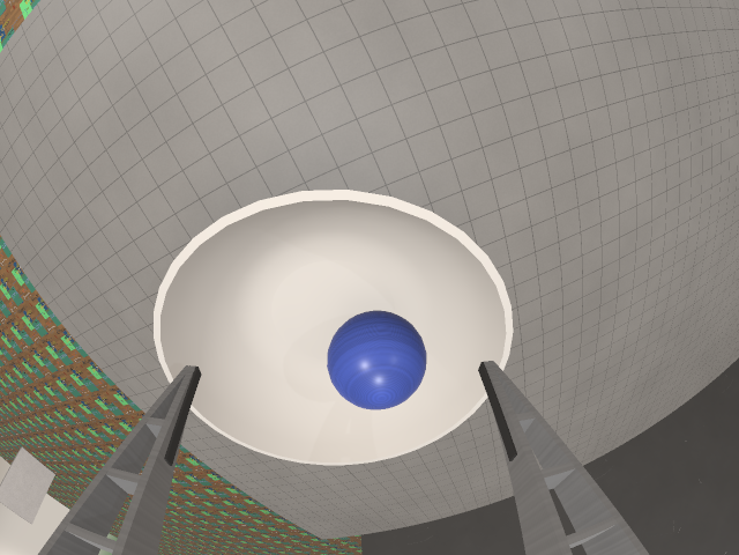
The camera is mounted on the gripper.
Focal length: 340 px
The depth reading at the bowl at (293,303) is 6.1 in.
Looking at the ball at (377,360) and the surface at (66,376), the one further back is the surface at (66,376).
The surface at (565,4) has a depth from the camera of 3.8 in.
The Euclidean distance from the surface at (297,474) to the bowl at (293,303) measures 7.0 in.
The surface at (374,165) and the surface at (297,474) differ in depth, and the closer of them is the surface at (374,165).
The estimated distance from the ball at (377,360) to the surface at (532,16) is 6.1 in.
